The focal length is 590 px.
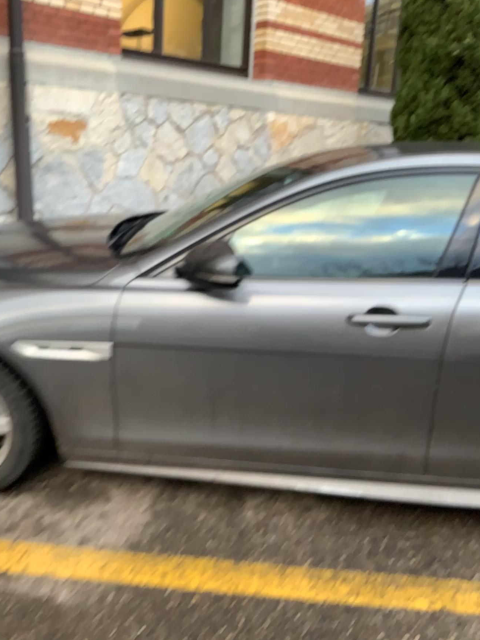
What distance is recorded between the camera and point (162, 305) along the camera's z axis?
79.9 inches

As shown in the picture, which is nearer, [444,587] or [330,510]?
[444,587]

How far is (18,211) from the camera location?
463 cm

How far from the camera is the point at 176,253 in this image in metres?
1.98

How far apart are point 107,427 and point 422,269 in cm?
124

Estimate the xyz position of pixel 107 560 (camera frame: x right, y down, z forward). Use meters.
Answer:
(-0.45, 0.81, 2.02)

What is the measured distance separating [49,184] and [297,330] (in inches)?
140

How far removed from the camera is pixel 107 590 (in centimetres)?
189

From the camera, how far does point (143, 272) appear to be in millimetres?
2073

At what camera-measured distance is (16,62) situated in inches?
170

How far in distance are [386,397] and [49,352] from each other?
1.17 metres

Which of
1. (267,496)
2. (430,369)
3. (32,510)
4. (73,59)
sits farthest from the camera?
(73,59)

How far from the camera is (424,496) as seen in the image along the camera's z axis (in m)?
2.12

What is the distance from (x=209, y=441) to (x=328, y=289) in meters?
0.69

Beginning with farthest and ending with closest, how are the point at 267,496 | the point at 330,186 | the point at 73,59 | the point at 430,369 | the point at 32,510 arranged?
the point at 73,59
the point at 267,496
the point at 32,510
the point at 330,186
the point at 430,369

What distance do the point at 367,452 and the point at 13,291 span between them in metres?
1.39

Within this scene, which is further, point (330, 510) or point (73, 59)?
point (73, 59)

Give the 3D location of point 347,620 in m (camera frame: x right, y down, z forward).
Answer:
(0.33, 0.92, 1.84)

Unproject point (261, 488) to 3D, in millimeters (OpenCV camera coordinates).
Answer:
(87, 671, 2385)

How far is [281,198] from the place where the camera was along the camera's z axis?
81.9 inches

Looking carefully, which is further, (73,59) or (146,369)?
(73,59)

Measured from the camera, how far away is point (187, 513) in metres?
2.28

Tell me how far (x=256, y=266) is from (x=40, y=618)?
127 cm
